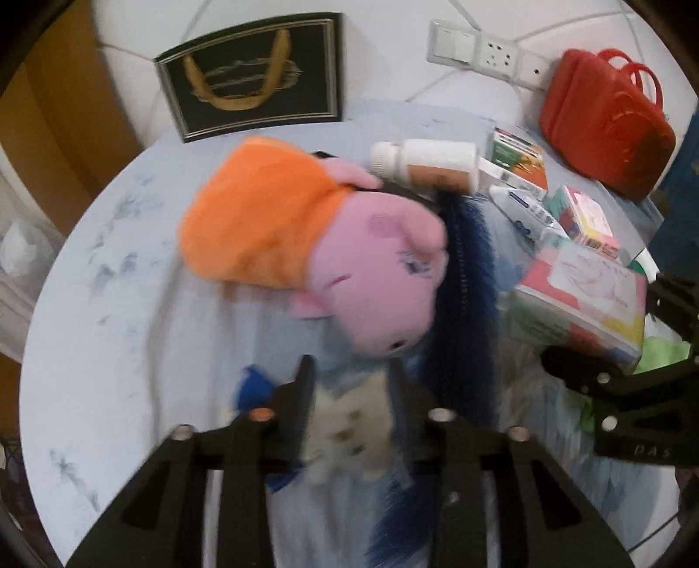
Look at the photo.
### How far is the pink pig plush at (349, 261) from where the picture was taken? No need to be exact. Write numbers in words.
fourteen centimetres

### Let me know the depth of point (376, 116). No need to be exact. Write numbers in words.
thirty-five centimetres

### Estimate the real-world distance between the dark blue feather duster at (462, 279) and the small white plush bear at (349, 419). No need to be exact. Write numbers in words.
thirteen centimetres

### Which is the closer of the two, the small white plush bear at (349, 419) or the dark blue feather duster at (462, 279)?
the small white plush bear

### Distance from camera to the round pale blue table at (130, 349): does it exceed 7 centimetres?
yes

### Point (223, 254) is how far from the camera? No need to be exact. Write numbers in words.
sixteen centimetres

